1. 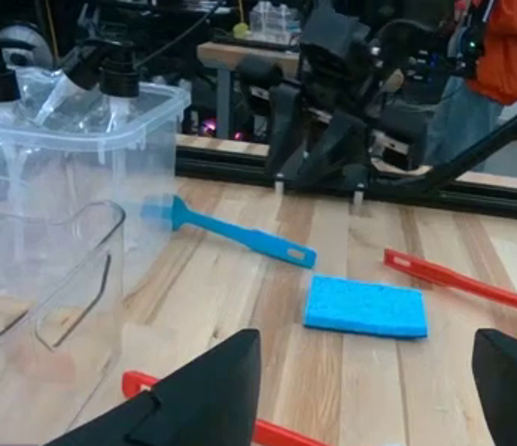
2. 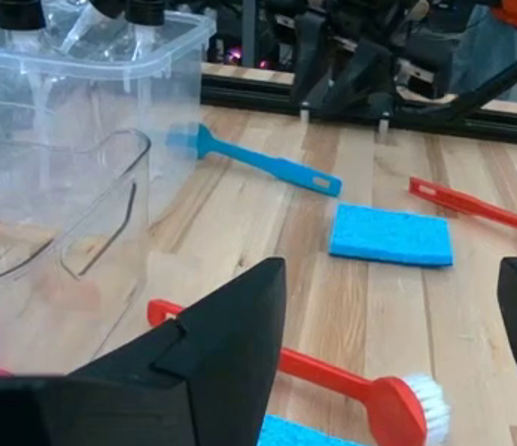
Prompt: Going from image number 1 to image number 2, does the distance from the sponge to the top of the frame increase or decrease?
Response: decrease

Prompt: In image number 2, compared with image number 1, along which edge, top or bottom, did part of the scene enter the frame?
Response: bottom

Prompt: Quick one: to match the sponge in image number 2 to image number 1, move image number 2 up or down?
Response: down

